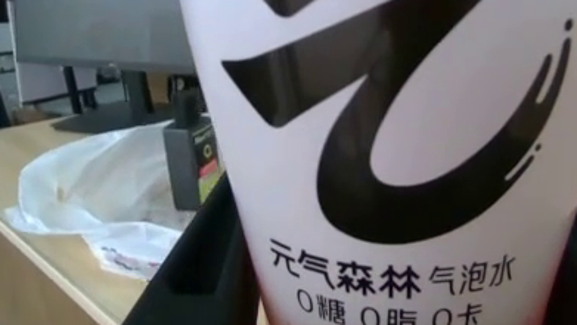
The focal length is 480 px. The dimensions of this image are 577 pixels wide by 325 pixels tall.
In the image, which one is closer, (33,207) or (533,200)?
(533,200)

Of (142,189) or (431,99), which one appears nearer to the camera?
(431,99)

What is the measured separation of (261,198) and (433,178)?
28 millimetres

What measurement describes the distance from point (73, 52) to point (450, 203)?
1051mm

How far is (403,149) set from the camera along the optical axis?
0.063 metres

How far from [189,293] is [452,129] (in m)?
0.056

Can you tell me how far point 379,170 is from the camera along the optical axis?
0.215 feet

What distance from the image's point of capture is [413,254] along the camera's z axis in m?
0.071

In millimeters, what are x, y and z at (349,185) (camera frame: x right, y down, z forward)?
(9, 3, 68)

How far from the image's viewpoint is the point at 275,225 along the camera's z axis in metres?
0.080

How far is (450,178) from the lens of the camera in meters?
0.064

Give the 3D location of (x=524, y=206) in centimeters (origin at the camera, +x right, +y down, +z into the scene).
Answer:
(3.5, 0.7, 6.8)

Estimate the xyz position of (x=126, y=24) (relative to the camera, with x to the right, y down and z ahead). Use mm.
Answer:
(-295, -255, 939)

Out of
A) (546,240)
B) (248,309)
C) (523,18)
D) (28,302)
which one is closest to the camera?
(523,18)

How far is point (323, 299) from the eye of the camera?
8.1 cm

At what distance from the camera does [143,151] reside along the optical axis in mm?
623

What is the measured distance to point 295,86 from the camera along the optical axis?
64mm

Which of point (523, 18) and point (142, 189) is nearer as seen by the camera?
point (523, 18)

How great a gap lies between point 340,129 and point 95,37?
1.007 meters

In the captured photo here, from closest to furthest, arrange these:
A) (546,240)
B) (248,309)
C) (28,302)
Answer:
1. (546,240)
2. (248,309)
3. (28,302)

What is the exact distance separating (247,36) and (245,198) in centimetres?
3.0

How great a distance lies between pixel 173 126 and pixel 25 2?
0.604 m

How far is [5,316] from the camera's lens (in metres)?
1.063
